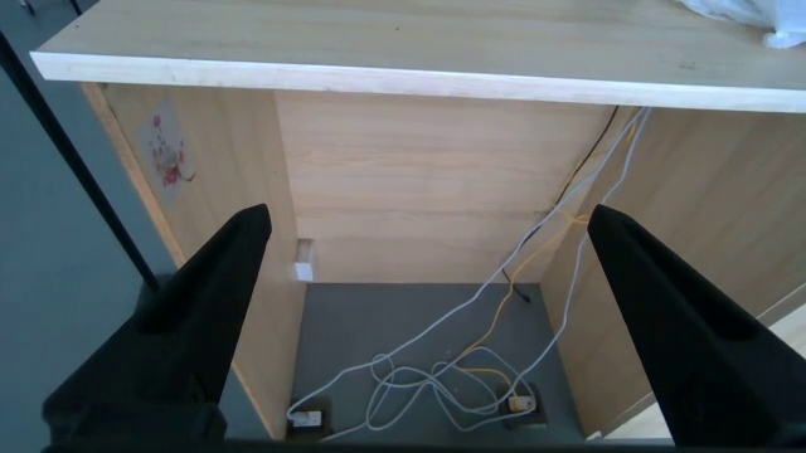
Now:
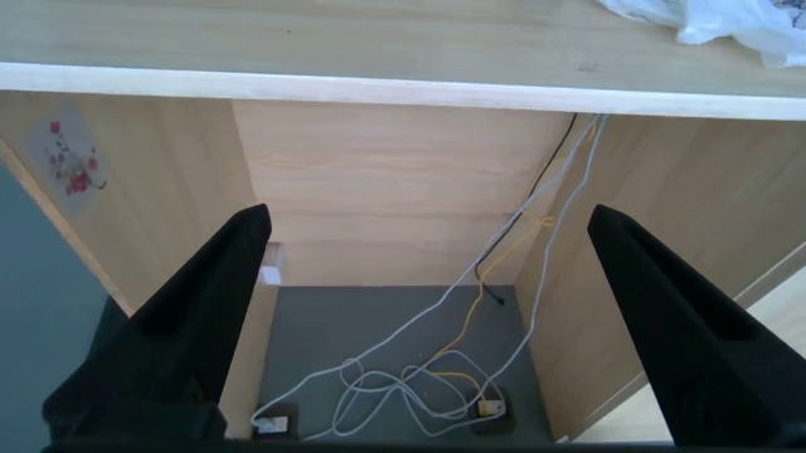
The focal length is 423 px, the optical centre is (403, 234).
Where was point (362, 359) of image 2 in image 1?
[393, 355]
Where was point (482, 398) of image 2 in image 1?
[514, 394]
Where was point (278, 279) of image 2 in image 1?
[310, 276]
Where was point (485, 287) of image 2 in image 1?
[513, 285]
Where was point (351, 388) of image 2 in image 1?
[383, 383]
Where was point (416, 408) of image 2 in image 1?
[447, 403]
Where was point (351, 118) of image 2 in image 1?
[393, 116]
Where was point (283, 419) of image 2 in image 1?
[317, 413]
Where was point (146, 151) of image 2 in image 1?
[217, 146]
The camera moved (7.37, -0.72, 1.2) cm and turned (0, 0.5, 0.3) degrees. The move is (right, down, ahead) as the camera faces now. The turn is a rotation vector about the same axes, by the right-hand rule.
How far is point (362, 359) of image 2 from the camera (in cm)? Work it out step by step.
In image 1: (393, 355)
Lens distortion: small
Without the rotation = (393, 355) rotated by (0, -0.5, -0.3) degrees = (390, 355)
Parallax in x = 390 − 362 = 28 px
Pixels from centre = 390 − 403 = -13 px
Depth = (focal length × move right − pixels from centre × move ahead) / parallax = (423 × 7.37 − (-13) × 1.2) / 28 = (3117.51 − (-15.6)) / 28 = 3133.11 / 28 = 111.9 cm
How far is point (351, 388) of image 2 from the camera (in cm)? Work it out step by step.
In image 1: (383, 383)
Lens distortion: small
Without the rotation = (383, 383) rotated by (0, -0.5, -0.3) degrees = (380, 383)
Parallax in x = 380 − 351 = 29 px
Pixels from centre = 380 − 403 = -23 px
Depth = (focal length × move right − pixels from centre × move ahead) / parallax = (423 × 7.37 − (-23) × 1.2) / 29 = (3117.51 − (-27.6)) / 29 = 3145.11 / 29 = 108.5 cm
